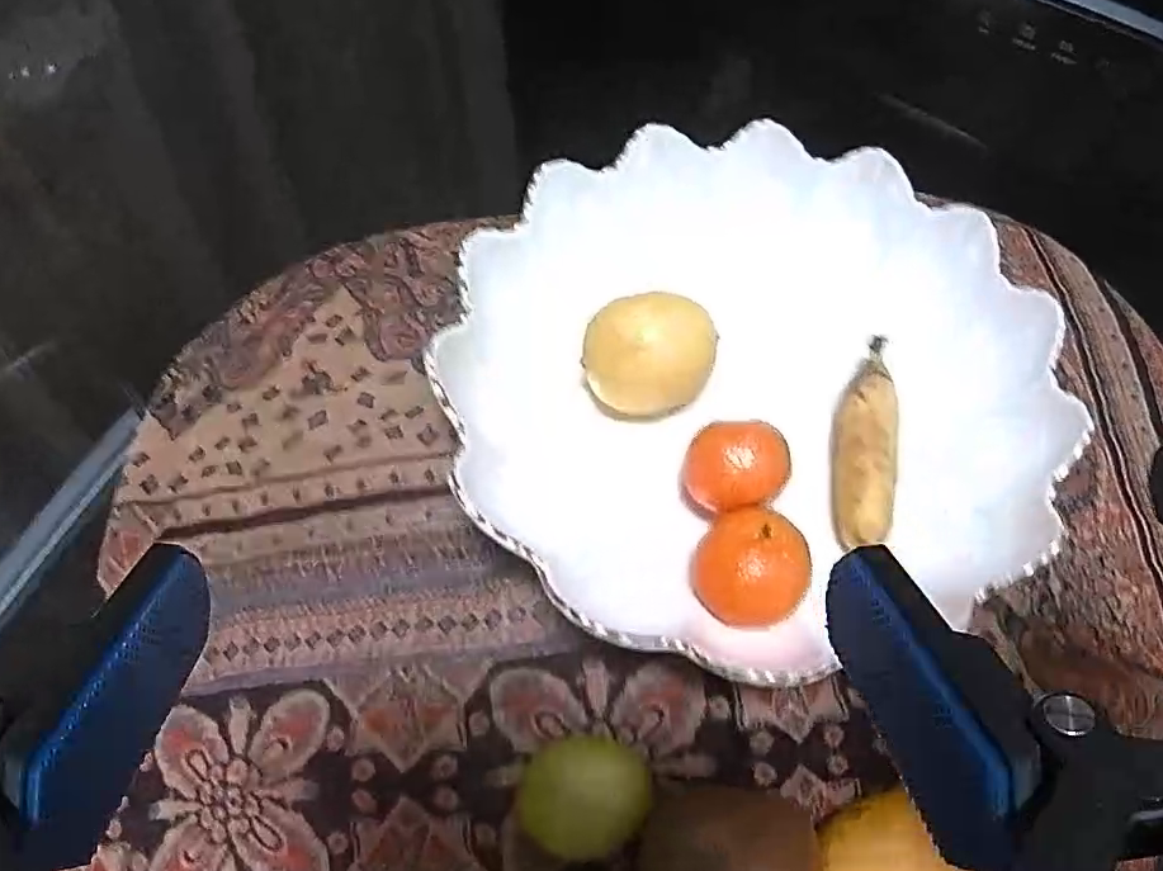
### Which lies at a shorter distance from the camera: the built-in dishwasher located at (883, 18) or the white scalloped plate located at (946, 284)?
white scalloped plate

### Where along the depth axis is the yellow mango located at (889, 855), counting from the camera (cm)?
20.1

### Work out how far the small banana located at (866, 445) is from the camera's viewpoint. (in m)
0.306

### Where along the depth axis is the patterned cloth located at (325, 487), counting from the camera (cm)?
35.2

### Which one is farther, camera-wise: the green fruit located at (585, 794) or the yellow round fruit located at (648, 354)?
yellow round fruit

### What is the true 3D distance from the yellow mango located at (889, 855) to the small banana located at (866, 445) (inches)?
6.7

